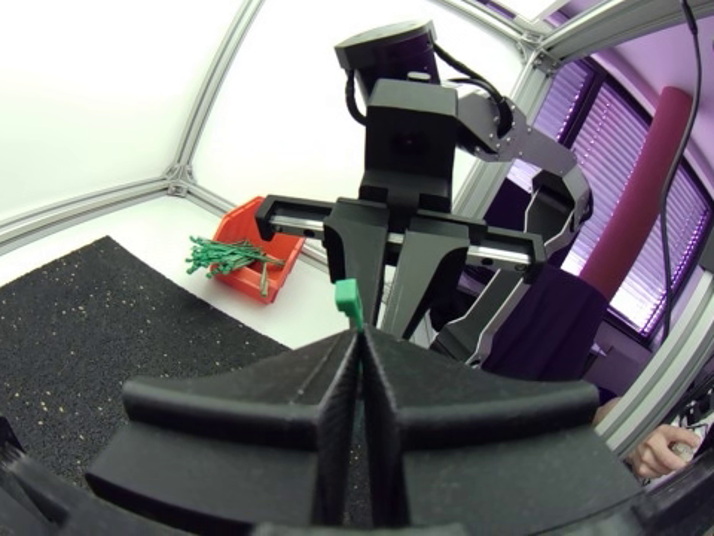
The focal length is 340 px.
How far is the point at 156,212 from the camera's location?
68.2cm

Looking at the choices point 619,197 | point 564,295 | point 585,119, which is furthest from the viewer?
point 619,197

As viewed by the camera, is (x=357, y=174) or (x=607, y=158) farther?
(x=607, y=158)

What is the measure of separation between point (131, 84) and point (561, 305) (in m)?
1.326

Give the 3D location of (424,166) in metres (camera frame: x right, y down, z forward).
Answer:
(0.034, -0.051, 0.162)

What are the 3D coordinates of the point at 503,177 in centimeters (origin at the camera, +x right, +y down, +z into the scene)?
(35.1, -21.1, 73.4)

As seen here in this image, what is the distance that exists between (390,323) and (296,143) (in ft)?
2.448

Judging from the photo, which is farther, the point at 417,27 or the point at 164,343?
the point at 164,343

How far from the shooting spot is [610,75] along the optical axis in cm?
179.1

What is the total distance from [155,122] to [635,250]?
2755 mm

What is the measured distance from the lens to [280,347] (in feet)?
1.667

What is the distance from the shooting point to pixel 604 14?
1.052 ft

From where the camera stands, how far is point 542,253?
0.529 feet

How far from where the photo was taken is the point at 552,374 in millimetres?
1048

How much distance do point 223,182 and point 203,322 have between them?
19.70 inches

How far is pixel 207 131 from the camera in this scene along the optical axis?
2.594 feet

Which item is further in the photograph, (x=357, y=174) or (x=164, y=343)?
(x=357, y=174)

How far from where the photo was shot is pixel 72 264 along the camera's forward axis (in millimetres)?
385

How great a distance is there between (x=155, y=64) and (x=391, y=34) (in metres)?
0.633

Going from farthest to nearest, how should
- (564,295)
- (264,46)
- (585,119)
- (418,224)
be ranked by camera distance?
1. (585,119)
2. (564,295)
3. (264,46)
4. (418,224)

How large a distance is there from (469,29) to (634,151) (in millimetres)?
2620

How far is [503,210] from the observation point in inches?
67.67

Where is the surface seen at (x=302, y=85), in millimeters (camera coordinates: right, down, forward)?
(-134, -442, 731)
